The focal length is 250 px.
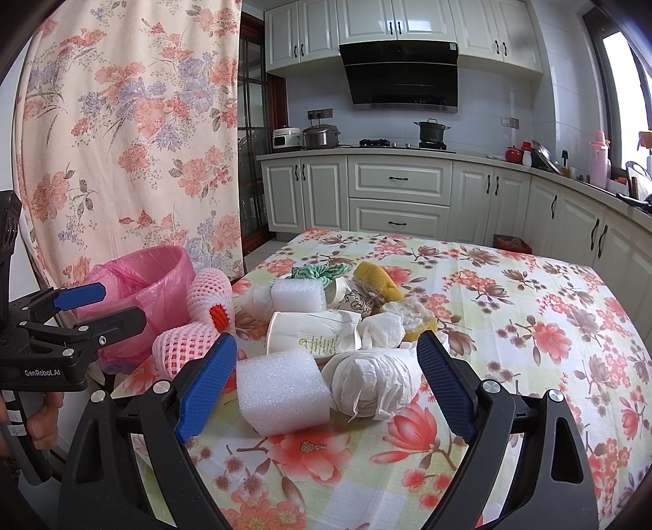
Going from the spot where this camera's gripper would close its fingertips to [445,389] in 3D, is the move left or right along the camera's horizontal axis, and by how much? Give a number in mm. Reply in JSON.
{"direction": "right", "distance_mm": 45}

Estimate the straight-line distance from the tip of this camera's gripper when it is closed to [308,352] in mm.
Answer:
94

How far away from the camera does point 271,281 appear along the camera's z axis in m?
0.439

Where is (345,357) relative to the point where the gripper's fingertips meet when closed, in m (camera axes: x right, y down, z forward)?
(0.014, 0.041, 0.082)

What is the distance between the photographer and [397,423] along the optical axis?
0.193 metres

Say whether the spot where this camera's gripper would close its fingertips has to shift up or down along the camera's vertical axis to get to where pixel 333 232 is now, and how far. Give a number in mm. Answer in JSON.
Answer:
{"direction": "up", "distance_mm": 131}

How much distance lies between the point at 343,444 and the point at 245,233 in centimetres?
228.0

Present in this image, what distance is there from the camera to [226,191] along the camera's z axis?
0.739 m

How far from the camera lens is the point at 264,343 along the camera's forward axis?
0.992ft

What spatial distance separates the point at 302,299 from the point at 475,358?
213mm

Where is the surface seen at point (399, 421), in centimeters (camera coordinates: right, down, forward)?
(6.6, 14.0, 19.4)

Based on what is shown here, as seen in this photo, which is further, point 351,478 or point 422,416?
point 422,416

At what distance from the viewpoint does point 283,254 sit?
1.746 ft

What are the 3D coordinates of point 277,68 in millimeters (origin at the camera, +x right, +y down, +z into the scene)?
(-440, -1773, 1665)

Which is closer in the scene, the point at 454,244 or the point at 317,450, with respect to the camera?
the point at 317,450

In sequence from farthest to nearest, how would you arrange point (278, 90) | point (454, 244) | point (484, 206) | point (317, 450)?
point (278, 90) > point (484, 206) > point (454, 244) > point (317, 450)

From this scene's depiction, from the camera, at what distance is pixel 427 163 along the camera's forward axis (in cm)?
147.9

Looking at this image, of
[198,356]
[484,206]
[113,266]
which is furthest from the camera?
[484,206]

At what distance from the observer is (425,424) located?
188 mm

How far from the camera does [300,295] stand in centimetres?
25.7

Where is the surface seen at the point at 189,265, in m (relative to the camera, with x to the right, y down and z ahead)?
(-0.241, -0.007, 0.394)

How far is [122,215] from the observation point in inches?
17.07

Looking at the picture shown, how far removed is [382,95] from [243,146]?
1309mm

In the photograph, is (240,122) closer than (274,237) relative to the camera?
Yes

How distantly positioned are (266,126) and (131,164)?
2.126 metres

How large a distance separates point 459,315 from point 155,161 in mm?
715

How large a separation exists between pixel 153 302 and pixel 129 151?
1.327ft
